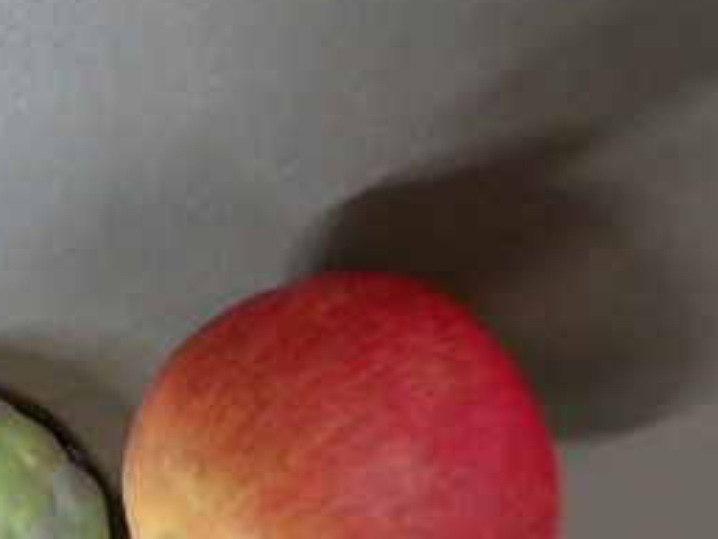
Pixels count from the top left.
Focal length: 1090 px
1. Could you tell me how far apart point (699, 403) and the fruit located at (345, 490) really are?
8.5 centimetres
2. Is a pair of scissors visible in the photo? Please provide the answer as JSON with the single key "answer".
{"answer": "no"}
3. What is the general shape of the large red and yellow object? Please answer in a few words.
Rounded, roughly spherical
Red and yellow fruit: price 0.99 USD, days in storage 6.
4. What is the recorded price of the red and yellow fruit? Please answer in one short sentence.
The recorded price of the red and yellow fruit is 0.99 USD.
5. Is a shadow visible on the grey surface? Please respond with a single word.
Yes
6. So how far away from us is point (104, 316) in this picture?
25.1 centimetres
